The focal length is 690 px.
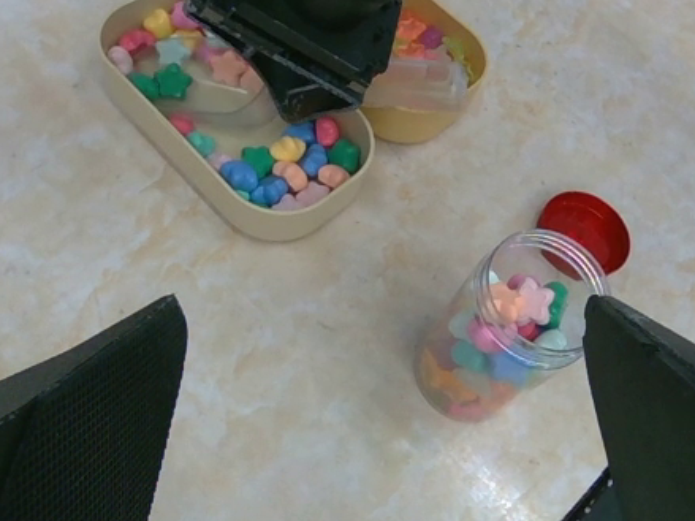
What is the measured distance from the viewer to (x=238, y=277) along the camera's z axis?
41.3cm

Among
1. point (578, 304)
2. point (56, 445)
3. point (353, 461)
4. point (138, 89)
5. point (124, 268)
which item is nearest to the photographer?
point (56, 445)

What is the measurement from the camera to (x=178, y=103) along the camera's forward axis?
449mm

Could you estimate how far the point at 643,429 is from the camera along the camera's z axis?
4.50 inches

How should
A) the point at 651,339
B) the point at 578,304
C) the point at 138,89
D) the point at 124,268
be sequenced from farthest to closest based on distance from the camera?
the point at 138,89, the point at 124,268, the point at 578,304, the point at 651,339

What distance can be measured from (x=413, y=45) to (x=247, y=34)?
8.08 inches

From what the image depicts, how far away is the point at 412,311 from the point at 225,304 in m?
0.112

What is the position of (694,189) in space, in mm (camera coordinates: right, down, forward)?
(266, -55, 507)

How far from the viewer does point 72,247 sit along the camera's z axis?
1.326 ft

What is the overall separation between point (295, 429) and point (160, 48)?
260 millimetres

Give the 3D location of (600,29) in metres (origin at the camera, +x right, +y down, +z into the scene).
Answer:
(0.219, -0.200, 0.571)

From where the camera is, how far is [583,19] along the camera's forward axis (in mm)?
572

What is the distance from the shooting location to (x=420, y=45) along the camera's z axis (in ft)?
1.628

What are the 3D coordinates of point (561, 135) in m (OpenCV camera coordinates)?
(0.163, -0.095, 0.508)

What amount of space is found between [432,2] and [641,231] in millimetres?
225

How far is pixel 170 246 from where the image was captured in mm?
415

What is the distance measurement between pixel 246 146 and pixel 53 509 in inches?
14.56

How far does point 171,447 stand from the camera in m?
0.365

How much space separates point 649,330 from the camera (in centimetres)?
11.8

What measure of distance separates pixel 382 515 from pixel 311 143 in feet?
0.749

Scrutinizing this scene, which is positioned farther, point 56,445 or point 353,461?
point 353,461

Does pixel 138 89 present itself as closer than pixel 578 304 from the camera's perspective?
No

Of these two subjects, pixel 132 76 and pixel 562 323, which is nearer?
pixel 562 323
